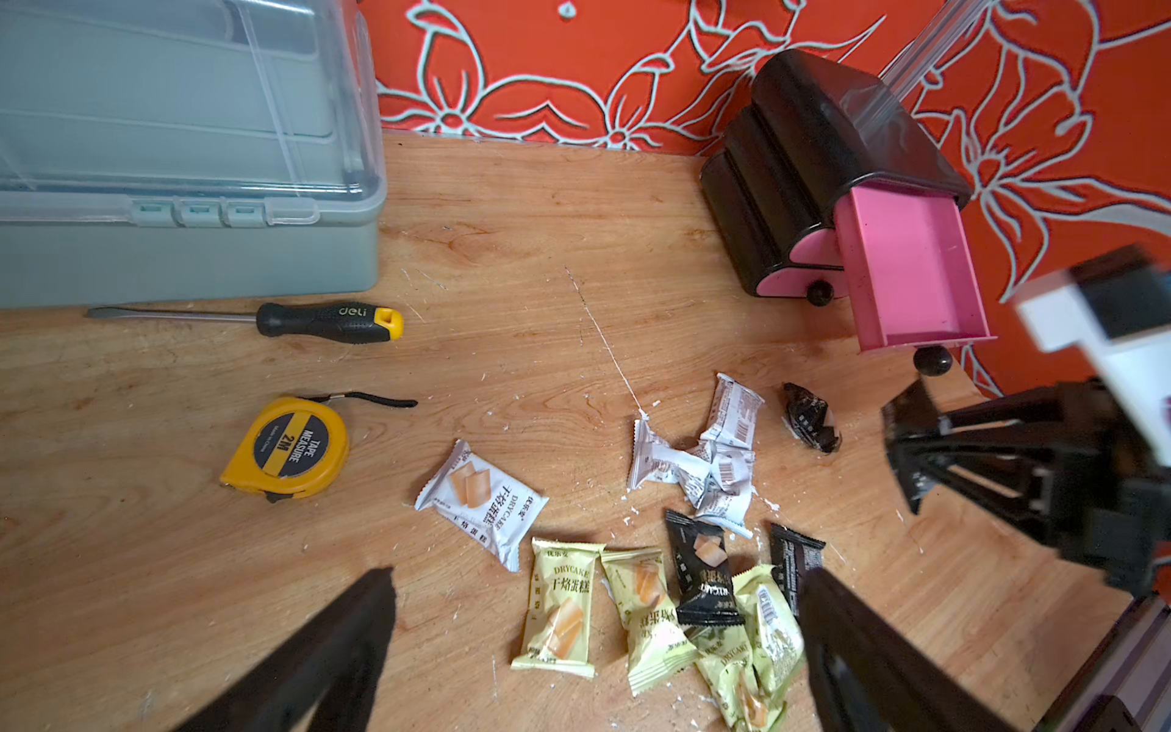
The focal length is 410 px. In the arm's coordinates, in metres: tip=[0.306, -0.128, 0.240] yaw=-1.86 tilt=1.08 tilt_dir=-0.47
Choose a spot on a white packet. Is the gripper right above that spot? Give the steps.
White packet: at (477, 496)
Where the gripper would land: (482, 622)
Offset right in the picture: about -0.015 m
Offset up in the picture: about 0.072 m
Picture right, in the arm's axes = (cos(yaw), sin(yaw)) = (cos(-1.86), sin(-1.86)) = (-0.285, -0.958)
Picture up, in the arm's axes = (-sin(yaw), cos(yaw)) = (0.958, -0.285)
Move = offset right * picture right + offset up * picture up = -0.015 * (-0.285, -0.958) + 0.072 * (0.958, -0.285) = (0.073, -0.006) m
Target = tip + move = (0.306, -0.128) + (0.073, -0.006) = (0.379, -0.134) m
Length of the move = sqrt(0.073^2 + (-0.006)^2) = 0.073 m
Lined up (within 0.02 m)? 0.073 >= 0.02, so no
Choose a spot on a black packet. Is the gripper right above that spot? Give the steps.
Black packet: at (705, 583)
Where the gripper would land: (482, 622)
Offset right in the picture: about 0.156 m
Offset up in the picture: about 0.023 m
Picture right, in the arm's axes = (cos(yaw), sin(yaw)) = (cos(-1.86), sin(-1.86)) = (-0.285, -0.958)
Picture up, in the arm's axes = (-sin(yaw), cos(yaw)) = (0.958, -0.285)
Move = offset right * picture right + offset up * picture up = 0.156 * (-0.285, -0.958) + 0.023 * (0.958, -0.285) = (-0.022, -0.156) m
Target = tip + move = (0.306, -0.128) + (-0.022, -0.156) = (0.284, -0.284) m
Length of the move = sqrt((-0.022)^2 + (-0.156)^2) = 0.158 m
Lined up (within 0.02 m)? 0.158 >= 0.02, so no
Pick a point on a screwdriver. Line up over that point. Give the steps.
Screwdriver: at (339, 321)
Where the gripper would land: (482, 622)
Offset right in the picture: about -0.137 m
Offset up in the picture: about 0.183 m
Picture right, in the arm's axes = (cos(yaw), sin(yaw)) = (cos(-1.86), sin(-1.86)) = (-0.285, -0.958)
Picture up, in the arm's axes = (-sin(yaw), cos(yaw)) = (0.958, -0.285)
Move = offset right * picture right + offset up * picture up = -0.137 * (-0.285, -0.958) + 0.183 * (0.958, -0.285) = (0.214, 0.079) m
Target = tip + move = (0.306, -0.128) + (0.214, 0.079) = (0.520, -0.049) m
Length of the move = sqrt(0.214^2 + 0.079^2) = 0.228 m
Lined up to begin with (within 0.02 m)? 0.228 >= 0.02, so no
